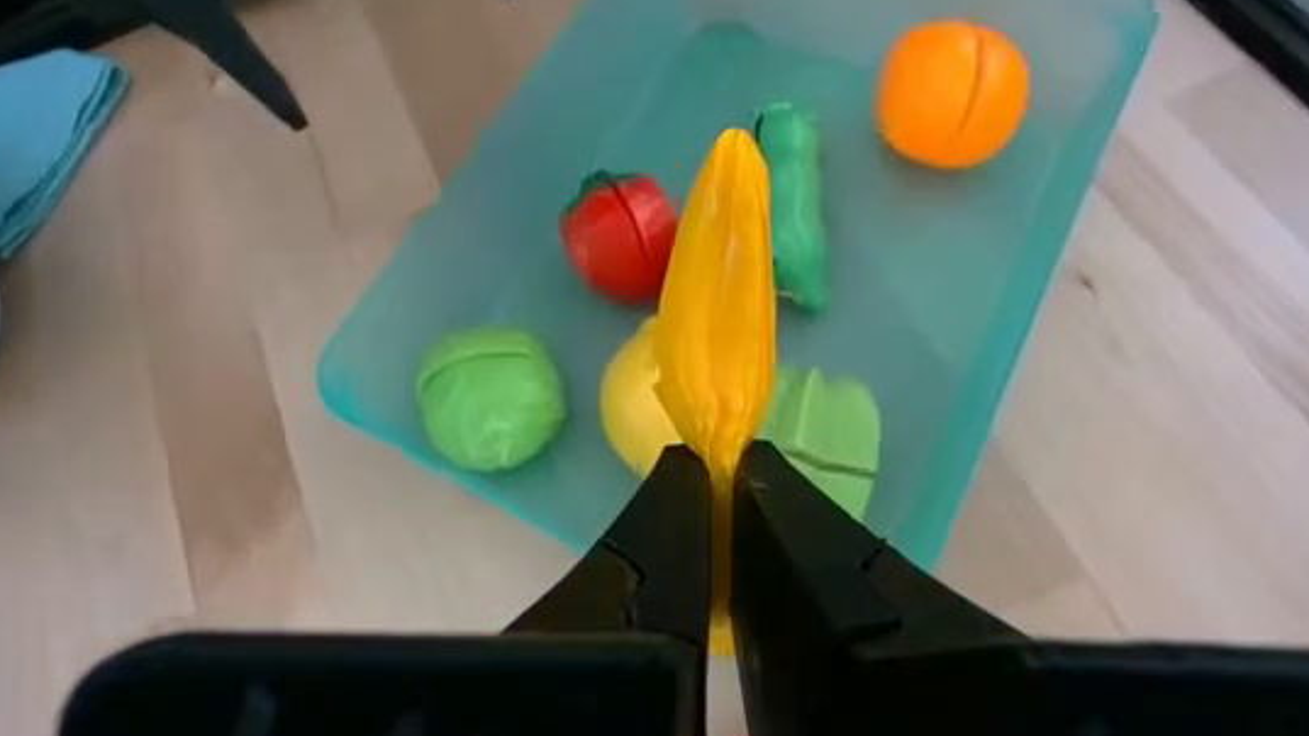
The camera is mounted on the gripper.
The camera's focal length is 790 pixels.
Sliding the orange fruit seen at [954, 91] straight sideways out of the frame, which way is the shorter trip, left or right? right
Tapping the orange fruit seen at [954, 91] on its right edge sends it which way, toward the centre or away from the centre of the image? toward the centre
